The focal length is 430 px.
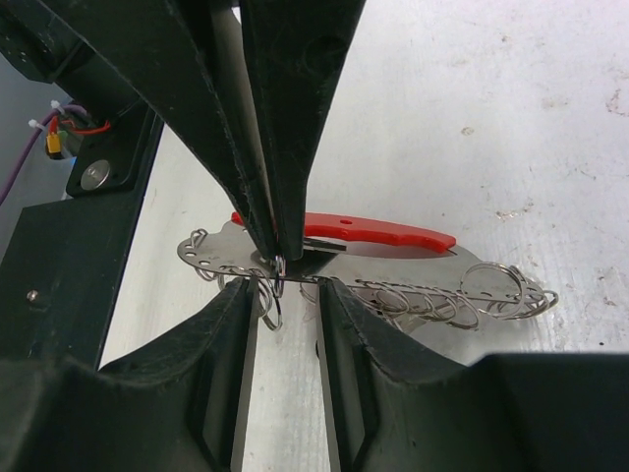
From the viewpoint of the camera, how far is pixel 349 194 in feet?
0.883

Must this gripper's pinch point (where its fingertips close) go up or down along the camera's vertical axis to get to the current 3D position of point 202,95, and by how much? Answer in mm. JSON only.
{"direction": "up", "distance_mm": 46}

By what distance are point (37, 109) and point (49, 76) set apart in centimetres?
16.6

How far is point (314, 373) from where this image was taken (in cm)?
22.5

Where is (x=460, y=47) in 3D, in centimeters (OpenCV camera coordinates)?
(9.9, -12.8, 29.3)

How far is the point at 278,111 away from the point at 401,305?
0.348 ft

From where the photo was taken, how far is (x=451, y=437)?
1.60 inches

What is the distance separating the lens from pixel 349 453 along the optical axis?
8.2cm

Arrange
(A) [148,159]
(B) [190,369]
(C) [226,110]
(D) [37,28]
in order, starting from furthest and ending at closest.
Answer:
(A) [148,159] → (D) [37,28] → (C) [226,110] → (B) [190,369]

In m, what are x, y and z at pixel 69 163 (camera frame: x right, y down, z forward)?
(-0.227, -0.067, 0.381)

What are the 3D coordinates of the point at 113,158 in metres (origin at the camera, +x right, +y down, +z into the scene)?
(-0.171, -0.065, 0.353)

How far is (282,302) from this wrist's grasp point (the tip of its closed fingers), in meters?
0.103

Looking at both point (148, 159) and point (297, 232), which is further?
point (148, 159)

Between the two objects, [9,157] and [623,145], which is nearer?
[623,145]

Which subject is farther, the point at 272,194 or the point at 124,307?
the point at 124,307

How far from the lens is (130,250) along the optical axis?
0.310m

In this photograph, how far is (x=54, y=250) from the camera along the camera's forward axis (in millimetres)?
332

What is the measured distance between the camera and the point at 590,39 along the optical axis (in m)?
0.263

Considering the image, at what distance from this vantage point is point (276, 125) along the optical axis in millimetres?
92

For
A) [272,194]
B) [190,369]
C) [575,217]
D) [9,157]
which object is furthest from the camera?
[9,157]

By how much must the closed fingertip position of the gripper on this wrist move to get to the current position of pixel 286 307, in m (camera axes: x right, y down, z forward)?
(-0.006, 0.023, 0.098)

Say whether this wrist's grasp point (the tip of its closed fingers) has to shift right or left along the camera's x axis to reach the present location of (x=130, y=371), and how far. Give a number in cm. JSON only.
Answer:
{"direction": "left", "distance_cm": 2.0}

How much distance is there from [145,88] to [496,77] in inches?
9.97

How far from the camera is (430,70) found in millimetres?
293

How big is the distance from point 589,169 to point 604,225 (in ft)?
0.108

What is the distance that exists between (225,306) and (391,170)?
7.14 inches

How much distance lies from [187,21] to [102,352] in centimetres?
26.5
